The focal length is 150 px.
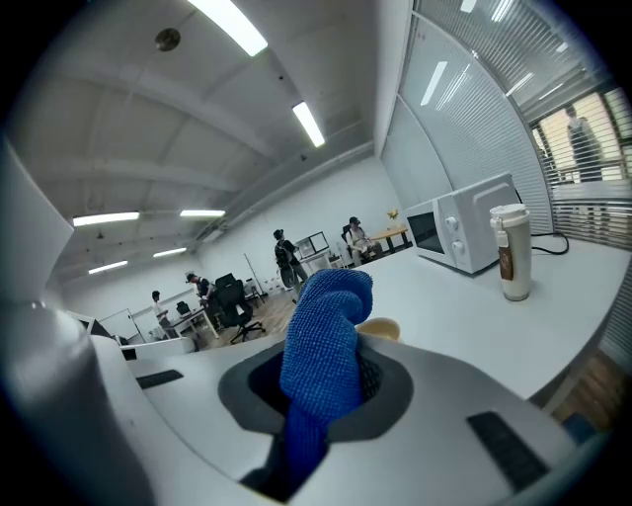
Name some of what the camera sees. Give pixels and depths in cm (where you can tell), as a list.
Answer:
- bowl [381,329]
- cloth [326,351]: 5.9 cm

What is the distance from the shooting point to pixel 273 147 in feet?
10.18

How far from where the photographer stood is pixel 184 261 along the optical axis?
4.45 meters

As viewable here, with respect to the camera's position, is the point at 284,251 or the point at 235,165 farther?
the point at 235,165

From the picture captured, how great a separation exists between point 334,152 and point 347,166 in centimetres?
49.9

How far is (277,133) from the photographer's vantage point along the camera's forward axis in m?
2.73

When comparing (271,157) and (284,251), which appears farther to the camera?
(271,157)

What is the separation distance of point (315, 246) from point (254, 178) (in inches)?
108.52

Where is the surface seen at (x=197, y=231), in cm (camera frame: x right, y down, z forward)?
(-445.6, -82.4, 448.5)

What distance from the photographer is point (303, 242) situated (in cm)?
368.9

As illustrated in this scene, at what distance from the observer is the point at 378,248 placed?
9.304ft

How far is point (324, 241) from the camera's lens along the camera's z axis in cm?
370.2

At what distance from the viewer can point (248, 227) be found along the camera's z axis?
4.62 metres

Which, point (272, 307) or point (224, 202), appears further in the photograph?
point (224, 202)

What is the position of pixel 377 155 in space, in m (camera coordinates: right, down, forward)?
(1.409, -2.448, 3.189)

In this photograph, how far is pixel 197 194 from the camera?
3155 mm

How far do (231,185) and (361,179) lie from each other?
11.627 feet

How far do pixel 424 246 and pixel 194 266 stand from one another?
676.3 centimetres
